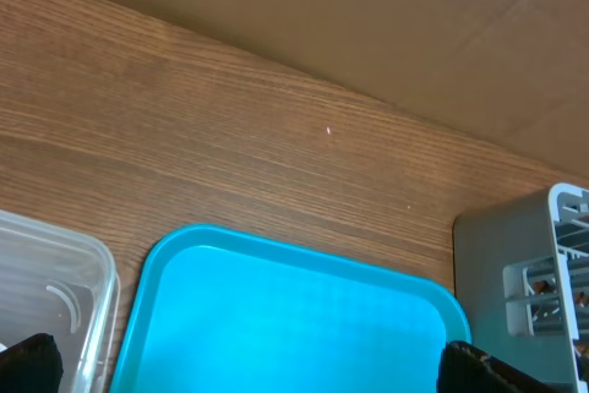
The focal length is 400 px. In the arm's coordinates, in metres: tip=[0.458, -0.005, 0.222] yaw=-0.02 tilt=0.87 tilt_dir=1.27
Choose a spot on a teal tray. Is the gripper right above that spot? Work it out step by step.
Teal tray: at (287, 337)
Spot straight below the gripper: (155, 363)
Offset right in the picture ≈ 0.106 m
Offset up in the picture ≈ 0.022 m
Picture right, in the arm's axes = (cos(yaw), sin(yaw)) = (cos(-0.02), sin(-0.02)) = (1.000, -0.020)
Picture up, in the arm's axes = (-sin(yaw), cos(yaw)) = (0.020, 1.000)
Move = offset right × picture right + offset up × picture up = 0.106 × (1.000, -0.020) + 0.022 × (0.020, 1.000) = (0.106, 0.020) m
Goal = tip + move = (0.458, -0.005) + (0.106, 0.020) = (0.564, 0.015) m
Distance to move = √(0.106² + 0.020²) = 0.108 m
Lined up (within 0.02 m)? 0.108 ≥ 0.02, so no
